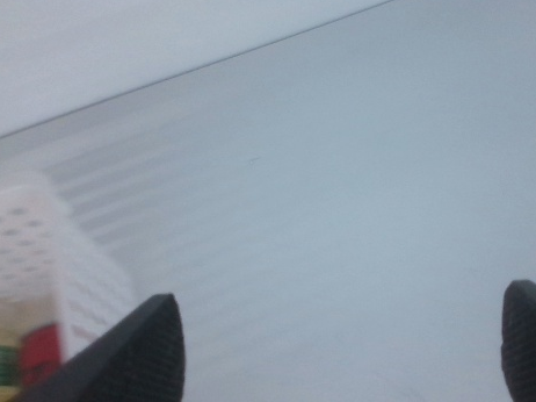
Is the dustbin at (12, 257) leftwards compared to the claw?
yep
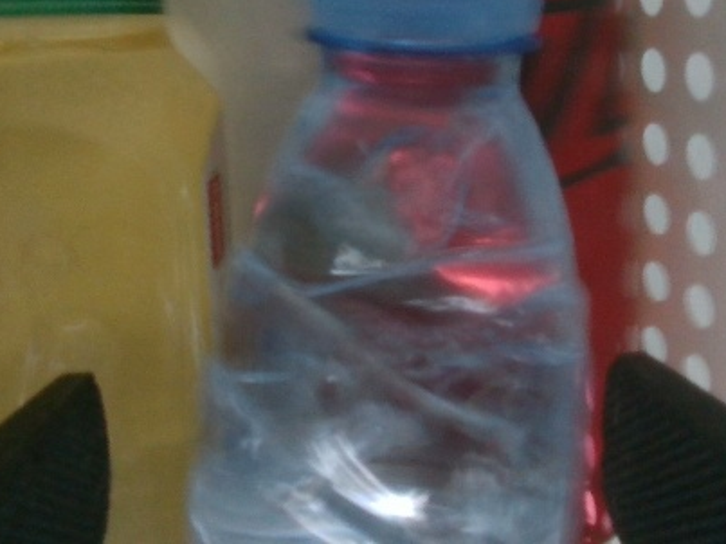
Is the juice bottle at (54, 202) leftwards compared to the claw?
yep
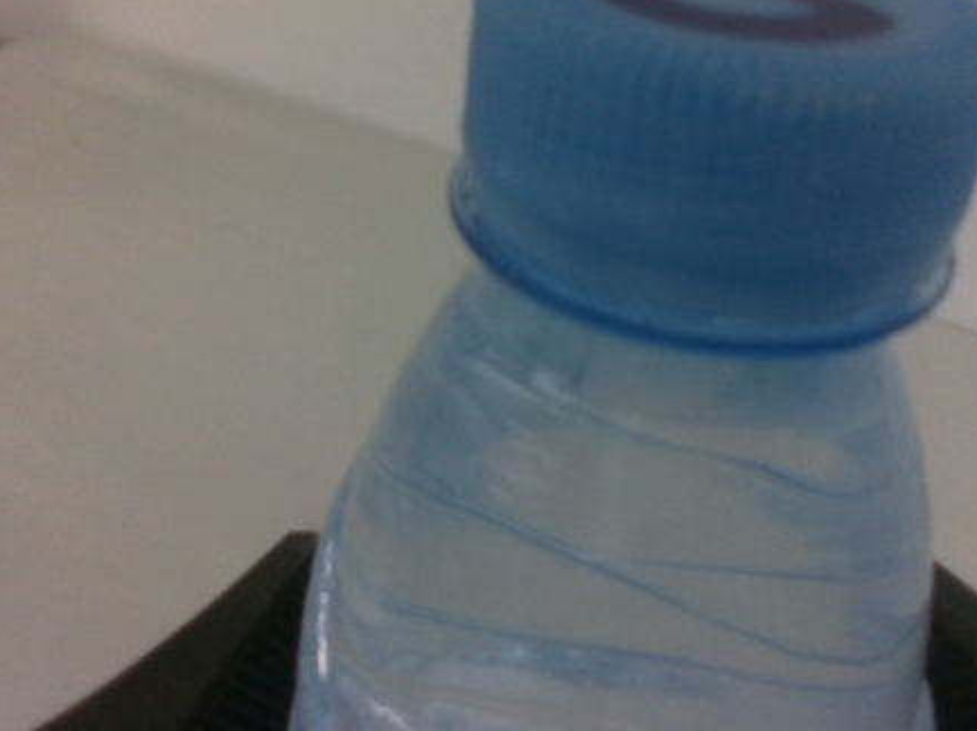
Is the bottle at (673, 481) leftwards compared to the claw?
nope
